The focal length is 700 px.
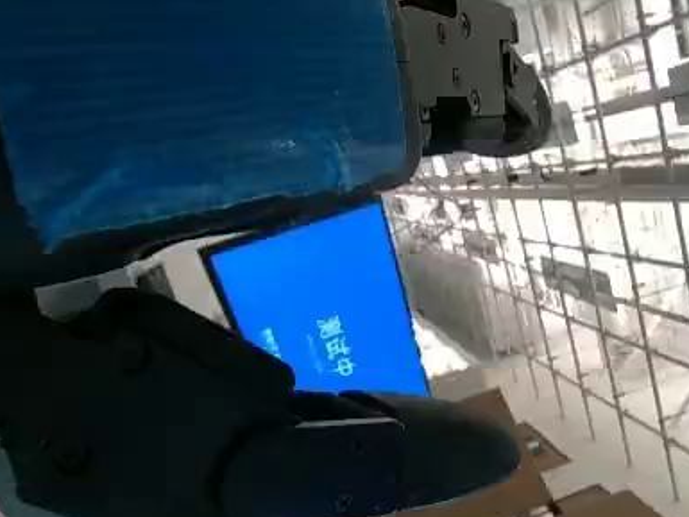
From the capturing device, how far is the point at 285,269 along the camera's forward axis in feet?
4.336

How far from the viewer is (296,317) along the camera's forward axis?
1.358m

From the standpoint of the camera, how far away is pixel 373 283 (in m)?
1.369

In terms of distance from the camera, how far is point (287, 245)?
1308 millimetres

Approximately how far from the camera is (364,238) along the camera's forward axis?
4.376 ft
